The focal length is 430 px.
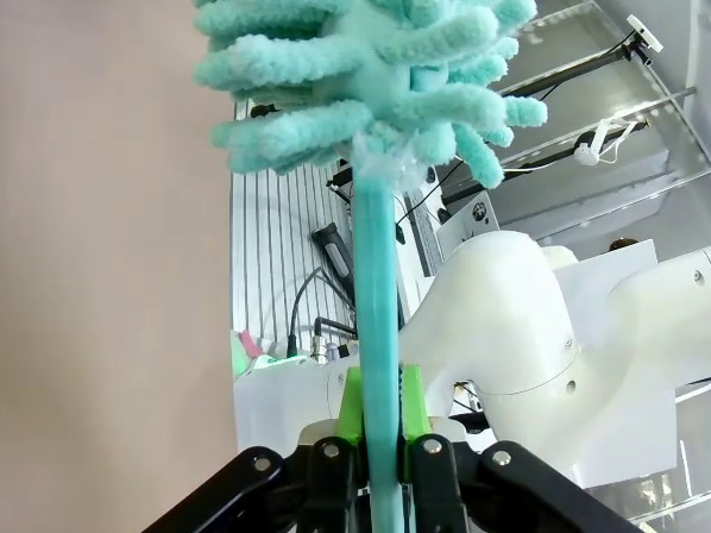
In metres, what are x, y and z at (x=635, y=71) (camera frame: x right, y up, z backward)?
(2.193, 1.549, -2.641)

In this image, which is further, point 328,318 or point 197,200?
point 328,318

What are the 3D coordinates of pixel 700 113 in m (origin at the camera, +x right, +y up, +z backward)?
(2.422, 1.100, -2.191)

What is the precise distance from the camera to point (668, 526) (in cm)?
196.3

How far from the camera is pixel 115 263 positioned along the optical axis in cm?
27.9

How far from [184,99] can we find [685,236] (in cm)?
299.0

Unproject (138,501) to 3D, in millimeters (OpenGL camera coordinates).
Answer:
(-140, -150, -224)

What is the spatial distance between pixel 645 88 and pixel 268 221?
3.28 meters

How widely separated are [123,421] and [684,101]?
358.9 centimetres

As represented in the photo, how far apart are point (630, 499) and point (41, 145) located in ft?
10.93

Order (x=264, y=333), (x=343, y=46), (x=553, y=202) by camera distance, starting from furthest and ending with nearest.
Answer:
(x=553, y=202)
(x=264, y=333)
(x=343, y=46)

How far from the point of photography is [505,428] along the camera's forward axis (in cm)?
36.4

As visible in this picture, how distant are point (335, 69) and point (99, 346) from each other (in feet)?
0.81

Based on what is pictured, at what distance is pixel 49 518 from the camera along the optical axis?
16.7 centimetres

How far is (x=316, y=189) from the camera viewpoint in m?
0.94

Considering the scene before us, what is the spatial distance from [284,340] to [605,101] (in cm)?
320.3

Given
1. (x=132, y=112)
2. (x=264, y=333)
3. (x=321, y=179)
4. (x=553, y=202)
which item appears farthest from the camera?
(x=553, y=202)

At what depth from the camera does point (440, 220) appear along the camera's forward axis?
56.09 inches

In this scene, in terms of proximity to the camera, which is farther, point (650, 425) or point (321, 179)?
point (321, 179)

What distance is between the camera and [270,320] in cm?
63.0

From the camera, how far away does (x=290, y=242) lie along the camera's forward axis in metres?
0.77

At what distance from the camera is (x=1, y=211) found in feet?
0.67

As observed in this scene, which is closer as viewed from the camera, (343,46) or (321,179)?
(343,46)
